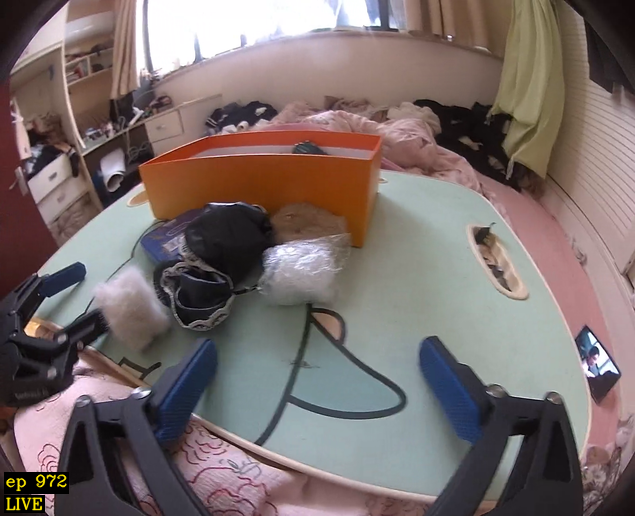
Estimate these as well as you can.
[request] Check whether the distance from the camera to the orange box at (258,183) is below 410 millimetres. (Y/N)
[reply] Y.
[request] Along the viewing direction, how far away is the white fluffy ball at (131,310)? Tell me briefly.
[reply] 92 millimetres from the camera.
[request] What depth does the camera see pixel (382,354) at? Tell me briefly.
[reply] 115 millimetres.
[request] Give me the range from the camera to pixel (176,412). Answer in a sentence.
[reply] It's roughly 61 millimetres from the lens.
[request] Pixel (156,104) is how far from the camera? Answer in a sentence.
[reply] I'd say 1273 millimetres.
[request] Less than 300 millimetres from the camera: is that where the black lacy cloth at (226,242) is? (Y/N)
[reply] Y.
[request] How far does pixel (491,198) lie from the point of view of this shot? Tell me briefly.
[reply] About 561 millimetres from the camera.
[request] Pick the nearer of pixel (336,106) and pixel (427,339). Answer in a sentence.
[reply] Pixel (427,339) is closer.
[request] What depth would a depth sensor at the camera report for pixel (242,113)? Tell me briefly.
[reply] 1194 millimetres or so.
